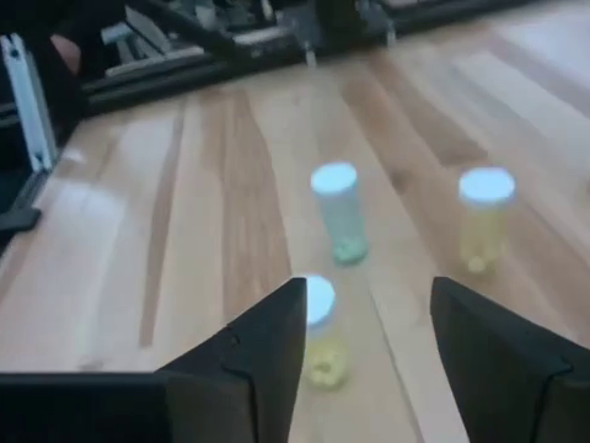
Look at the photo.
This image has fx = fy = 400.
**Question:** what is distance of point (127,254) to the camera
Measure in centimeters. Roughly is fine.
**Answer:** 31 cm

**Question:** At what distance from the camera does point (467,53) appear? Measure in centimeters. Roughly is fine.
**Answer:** 44 cm

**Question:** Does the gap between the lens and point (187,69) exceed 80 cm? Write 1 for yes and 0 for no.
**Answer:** 0

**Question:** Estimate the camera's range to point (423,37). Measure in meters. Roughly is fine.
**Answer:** 0.50 m

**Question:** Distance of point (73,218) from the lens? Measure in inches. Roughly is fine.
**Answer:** 14 in

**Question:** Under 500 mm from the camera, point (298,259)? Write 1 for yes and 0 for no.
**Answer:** 1

